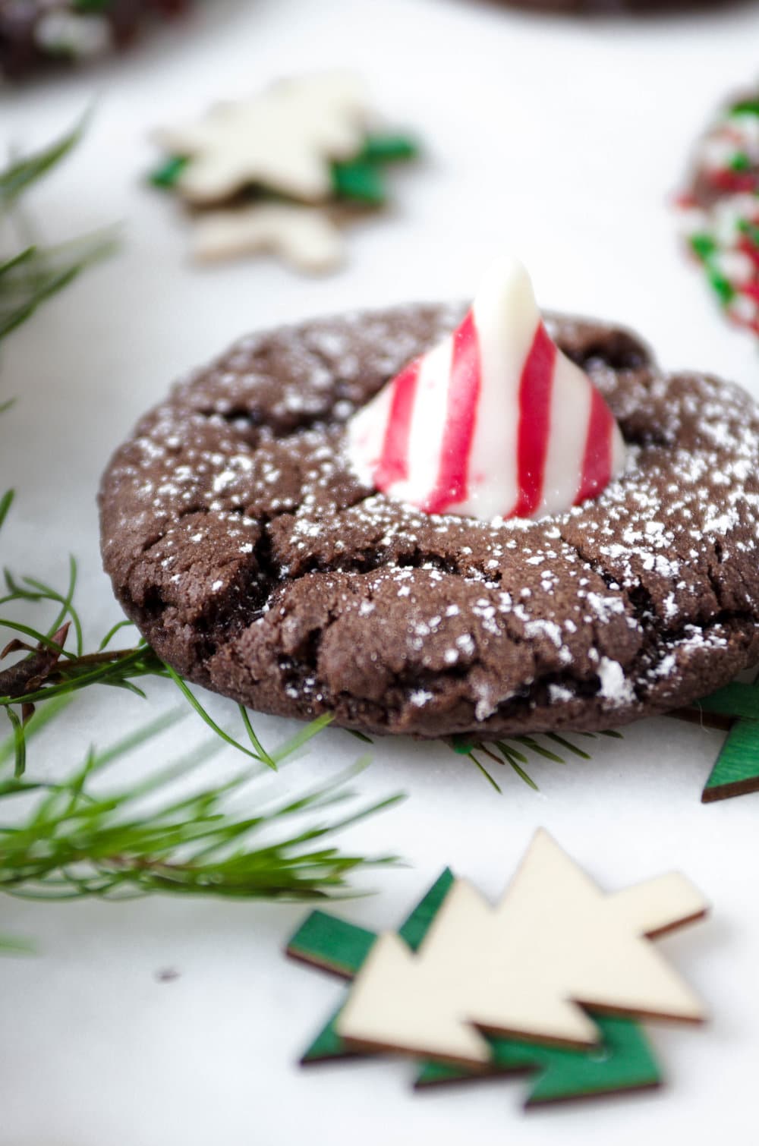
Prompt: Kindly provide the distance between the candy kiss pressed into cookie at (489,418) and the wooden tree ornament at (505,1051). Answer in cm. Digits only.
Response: 5.0

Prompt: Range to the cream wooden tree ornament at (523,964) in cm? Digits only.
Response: 12.1

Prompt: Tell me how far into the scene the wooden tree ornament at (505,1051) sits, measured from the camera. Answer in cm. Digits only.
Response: 11.8

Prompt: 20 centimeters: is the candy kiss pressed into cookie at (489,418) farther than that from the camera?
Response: No

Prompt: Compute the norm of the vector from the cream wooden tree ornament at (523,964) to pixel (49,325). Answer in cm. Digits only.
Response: 9.7

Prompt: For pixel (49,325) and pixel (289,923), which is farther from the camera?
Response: pixel (49,325)

